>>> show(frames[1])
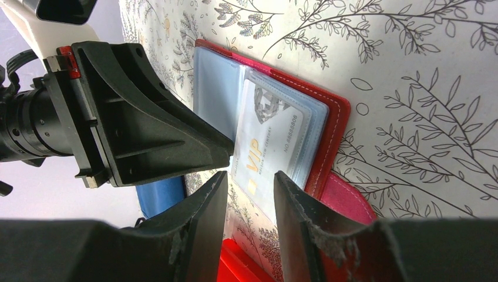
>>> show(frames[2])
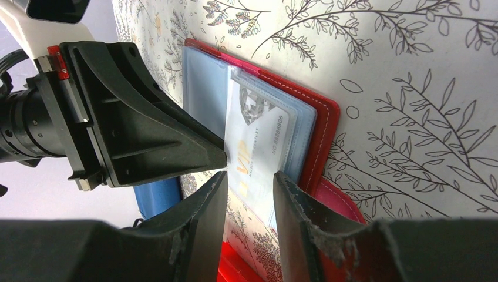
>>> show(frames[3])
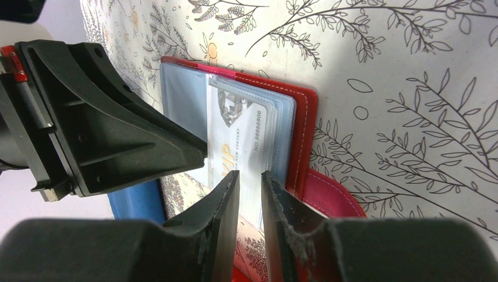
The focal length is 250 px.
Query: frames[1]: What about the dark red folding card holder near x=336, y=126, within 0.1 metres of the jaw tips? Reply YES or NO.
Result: YES
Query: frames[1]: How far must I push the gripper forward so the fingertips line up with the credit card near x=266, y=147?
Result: roughly 0.02 metres
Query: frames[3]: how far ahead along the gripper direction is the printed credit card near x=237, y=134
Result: roughly 0.03 metres
